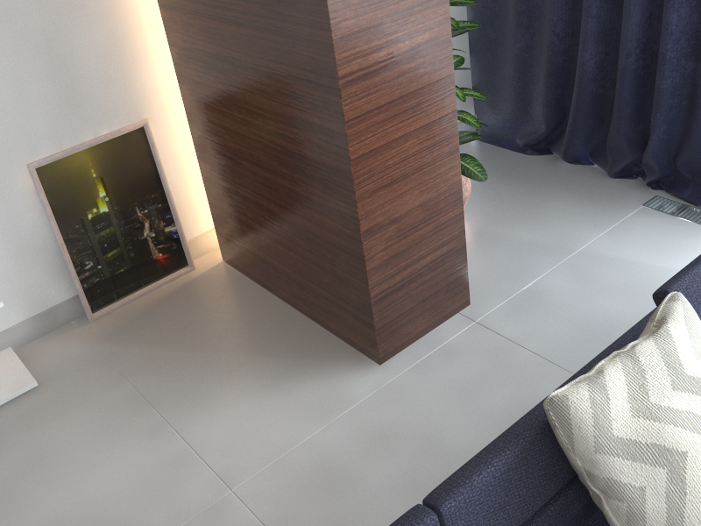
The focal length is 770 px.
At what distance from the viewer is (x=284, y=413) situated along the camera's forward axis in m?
2.56

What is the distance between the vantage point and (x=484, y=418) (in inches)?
95.5

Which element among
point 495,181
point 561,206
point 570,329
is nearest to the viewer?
point 570,329

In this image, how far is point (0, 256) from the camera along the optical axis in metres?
2.88

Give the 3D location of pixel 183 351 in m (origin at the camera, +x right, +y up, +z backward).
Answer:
(-0.62, -0.33, -2.90)

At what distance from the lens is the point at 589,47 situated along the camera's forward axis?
3.34m

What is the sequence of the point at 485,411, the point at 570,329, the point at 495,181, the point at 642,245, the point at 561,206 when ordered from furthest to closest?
the point at 495,181, the point at 561,206, the point at 642,245, the point at 570,329, the point at 485,411

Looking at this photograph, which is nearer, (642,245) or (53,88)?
(53,88)

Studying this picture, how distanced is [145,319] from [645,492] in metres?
2.15

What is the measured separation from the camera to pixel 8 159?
9.09 ft

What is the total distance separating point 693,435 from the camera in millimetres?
1493

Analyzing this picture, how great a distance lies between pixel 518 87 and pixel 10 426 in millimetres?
2713

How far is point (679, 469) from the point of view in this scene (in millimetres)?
1475

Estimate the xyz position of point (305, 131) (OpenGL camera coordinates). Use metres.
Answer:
(-0.14, 0.41, -2.39)

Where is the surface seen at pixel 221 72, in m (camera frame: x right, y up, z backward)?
(-0.45, 0.66, -2.65)

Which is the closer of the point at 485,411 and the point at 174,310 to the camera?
the point at 485,411

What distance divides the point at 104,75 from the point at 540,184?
199 centimetres

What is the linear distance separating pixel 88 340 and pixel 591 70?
2.42 m

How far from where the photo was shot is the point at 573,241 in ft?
10.4

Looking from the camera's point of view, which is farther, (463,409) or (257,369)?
(257,369)

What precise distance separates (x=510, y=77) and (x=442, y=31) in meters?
1.59

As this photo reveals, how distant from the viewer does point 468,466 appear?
1496 millimetres

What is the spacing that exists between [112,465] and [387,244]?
112cm
